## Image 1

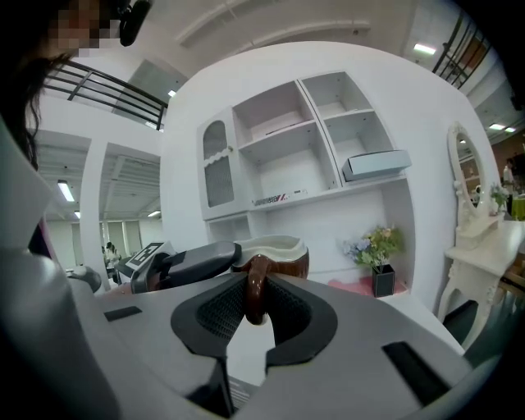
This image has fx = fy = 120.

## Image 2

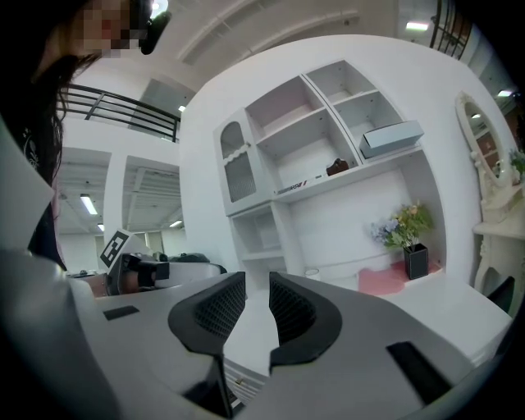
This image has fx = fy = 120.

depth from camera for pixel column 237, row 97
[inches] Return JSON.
{"answer_in": 40.7}
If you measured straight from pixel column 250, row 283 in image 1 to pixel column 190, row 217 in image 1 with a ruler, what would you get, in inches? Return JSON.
{"answer_in": 47.4}
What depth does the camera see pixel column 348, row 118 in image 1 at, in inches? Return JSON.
{"answer_in": 16.4}
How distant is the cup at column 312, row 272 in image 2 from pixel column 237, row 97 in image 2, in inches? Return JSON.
{"answer_in": 66.2}
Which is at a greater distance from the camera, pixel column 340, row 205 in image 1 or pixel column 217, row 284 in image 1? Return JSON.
{"answer": "pixel column 340, row 205 in image 1"}
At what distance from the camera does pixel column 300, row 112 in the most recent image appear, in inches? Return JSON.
{"answer_in": 28.6}
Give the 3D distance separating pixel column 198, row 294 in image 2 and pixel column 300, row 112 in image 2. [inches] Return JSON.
{"answer_in": 41.3}
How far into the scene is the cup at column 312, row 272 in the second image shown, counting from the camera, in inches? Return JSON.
{"answer_in": 23.4}
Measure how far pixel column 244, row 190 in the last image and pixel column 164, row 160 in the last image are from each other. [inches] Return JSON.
{"answer_in": 65.9}
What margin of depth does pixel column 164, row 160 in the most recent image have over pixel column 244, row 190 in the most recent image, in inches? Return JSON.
{"answer_in": 32.6}
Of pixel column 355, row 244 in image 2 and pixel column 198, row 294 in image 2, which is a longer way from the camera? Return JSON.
{"answer": "pixel column 355, row 244 in image 2"}
